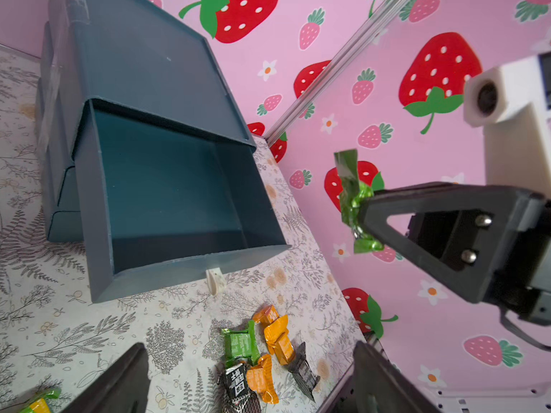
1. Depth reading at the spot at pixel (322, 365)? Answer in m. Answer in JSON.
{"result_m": 0.50}
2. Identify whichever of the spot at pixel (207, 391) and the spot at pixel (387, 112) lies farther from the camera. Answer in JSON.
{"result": "spot at pixel (387, 112)"}
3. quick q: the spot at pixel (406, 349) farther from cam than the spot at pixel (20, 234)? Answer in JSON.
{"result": true}
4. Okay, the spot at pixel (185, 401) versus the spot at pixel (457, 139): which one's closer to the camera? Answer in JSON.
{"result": "spot at pixel (185, 401)"}
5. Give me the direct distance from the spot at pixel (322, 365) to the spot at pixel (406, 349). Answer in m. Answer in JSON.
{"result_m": 0.33}
